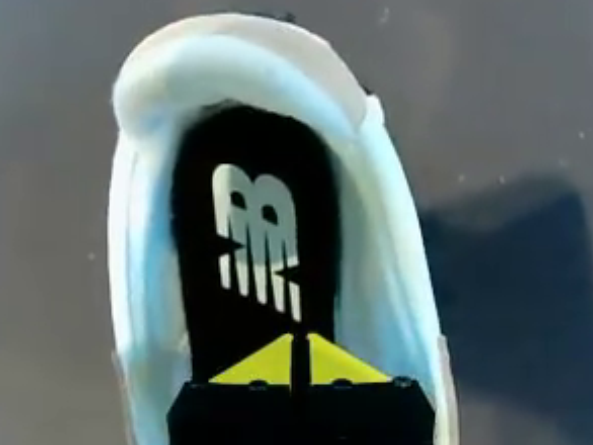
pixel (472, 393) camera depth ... 7.5 in
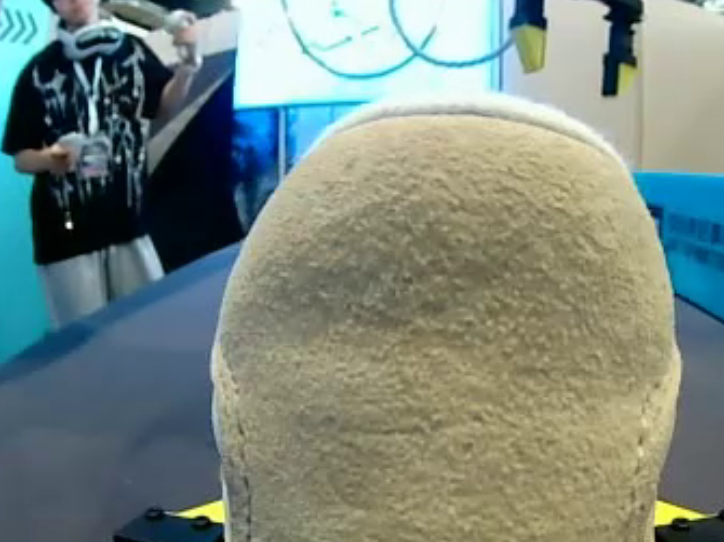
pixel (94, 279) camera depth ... 42.9 in
